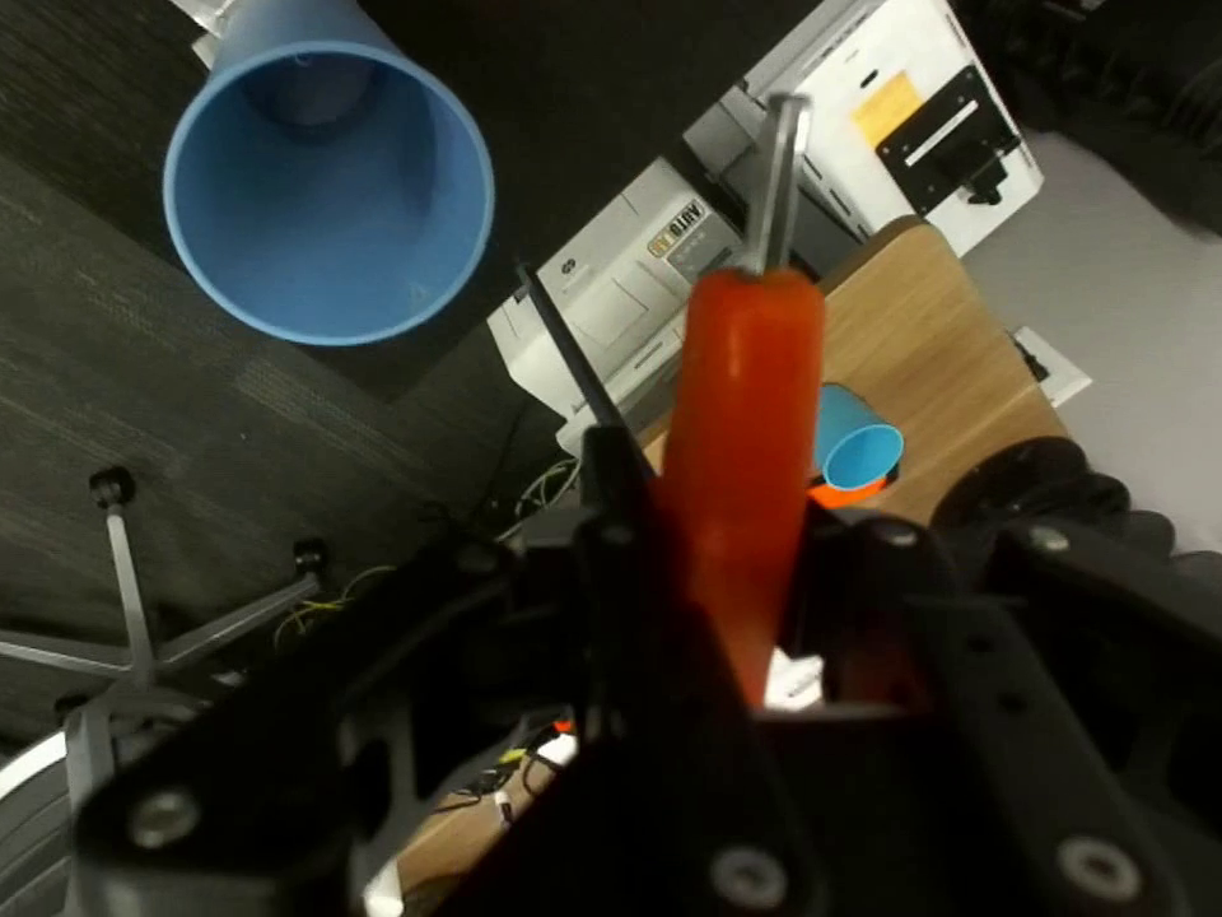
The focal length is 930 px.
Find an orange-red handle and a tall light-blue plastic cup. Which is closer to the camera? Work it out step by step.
Orange-red handle: pixel (731, 492), depth: about 13.7 cm
Tall light-blue plastic cup: pixel (330, 189), depth: about 34.3 cm
Compare the depths: 13.7 < 34.3
Closer: orange-red handle
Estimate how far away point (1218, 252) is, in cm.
121.2
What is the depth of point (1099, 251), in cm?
131.1
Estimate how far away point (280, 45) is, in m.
0.238
